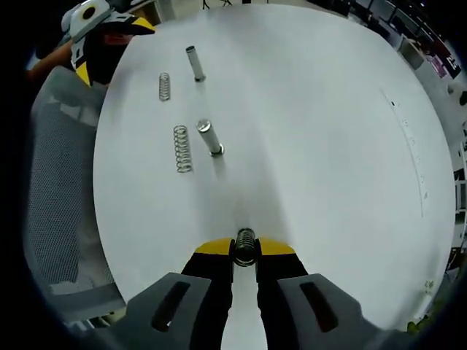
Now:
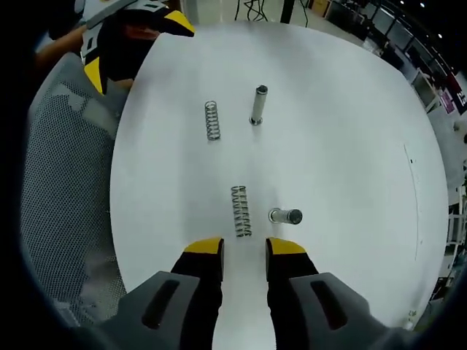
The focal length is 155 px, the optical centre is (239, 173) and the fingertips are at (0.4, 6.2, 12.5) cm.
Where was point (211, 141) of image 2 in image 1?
[164, 102]
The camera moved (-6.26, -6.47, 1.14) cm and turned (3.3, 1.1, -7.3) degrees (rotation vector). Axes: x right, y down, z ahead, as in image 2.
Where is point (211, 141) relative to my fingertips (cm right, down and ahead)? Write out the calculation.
Same point in image 1: (164, 102)
Lens distortion: too large to triangulate
Depth ≈ 17.6 cm
Right of the camera = (x - centre x) · depth / focal length = (211 - 239) · 17.6 / 155 = -3.2 cm
Down from the camera = (y - centre y) · depth / focal length = (141 - 173) · 17.6 / 155 = -3.6 cm
Offset = (right, down, depth) - fingertips = (-3.2, -3.6, 17.6) - (0.4, 6.2, 12.5) = (-3.6, -9.8, 5.1) cm
If I closed now, would that point be between the fingertips? no
